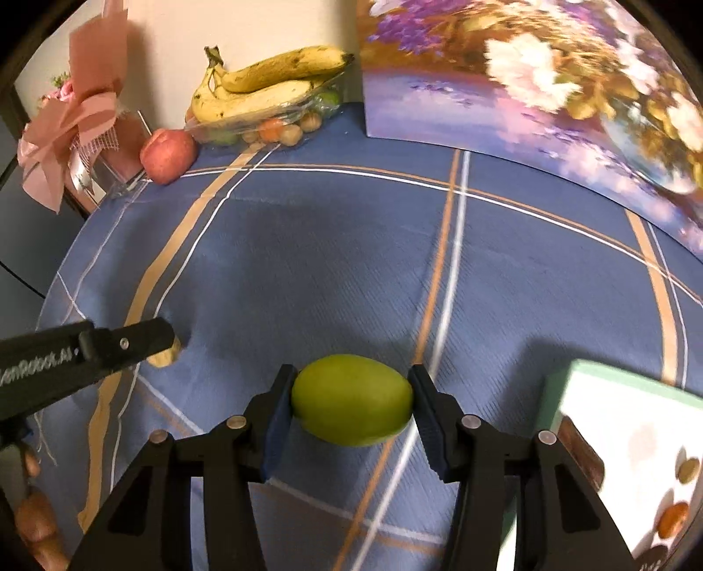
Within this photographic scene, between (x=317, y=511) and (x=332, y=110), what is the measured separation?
14.03 inches

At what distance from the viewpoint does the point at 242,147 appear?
0.27m

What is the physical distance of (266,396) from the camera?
0.09m

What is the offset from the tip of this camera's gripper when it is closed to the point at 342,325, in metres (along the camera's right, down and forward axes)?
(-0.005, -0.023, 0.021)

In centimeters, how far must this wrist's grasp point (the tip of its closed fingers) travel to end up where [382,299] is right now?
4.8

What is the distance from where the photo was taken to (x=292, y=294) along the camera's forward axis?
0.16 m

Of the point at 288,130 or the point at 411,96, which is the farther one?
the point at 288,130

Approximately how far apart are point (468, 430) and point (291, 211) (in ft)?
0.61

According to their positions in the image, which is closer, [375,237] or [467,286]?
[467,286]

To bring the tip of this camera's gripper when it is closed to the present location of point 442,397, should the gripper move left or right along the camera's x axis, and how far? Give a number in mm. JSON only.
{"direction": "right", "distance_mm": 33}

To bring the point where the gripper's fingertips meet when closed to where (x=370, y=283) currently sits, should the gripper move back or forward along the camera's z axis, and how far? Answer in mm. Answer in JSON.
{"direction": "forward", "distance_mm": 29}

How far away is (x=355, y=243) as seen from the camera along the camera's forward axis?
0.567ft

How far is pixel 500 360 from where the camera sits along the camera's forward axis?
12.7cm

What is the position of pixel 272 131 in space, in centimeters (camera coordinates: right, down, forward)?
(-8.5, -18.4, 24.3)

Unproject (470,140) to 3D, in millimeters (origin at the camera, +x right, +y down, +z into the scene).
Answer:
(110, -148, 198)

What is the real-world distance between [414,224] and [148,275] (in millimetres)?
234

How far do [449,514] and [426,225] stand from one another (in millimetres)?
174

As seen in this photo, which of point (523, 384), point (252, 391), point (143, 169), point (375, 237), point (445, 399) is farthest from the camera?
point (143, 169)

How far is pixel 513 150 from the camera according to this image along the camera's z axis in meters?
0.19

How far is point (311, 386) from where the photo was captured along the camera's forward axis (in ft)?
0.33

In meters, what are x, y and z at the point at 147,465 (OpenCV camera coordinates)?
(-0.058, 0.047, 0.050)

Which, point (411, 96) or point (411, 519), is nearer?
point (411, 519)

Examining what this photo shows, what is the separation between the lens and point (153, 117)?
1.141 ft

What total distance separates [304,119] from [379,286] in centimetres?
20.9

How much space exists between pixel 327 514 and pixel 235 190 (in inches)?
10.44

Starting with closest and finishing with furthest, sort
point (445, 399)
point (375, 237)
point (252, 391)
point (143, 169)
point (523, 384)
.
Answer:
point (445, 399) → point (523, 384) → point (252, 391) → point (375, 237) → point (143, 169)

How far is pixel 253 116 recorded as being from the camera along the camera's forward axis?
217mm
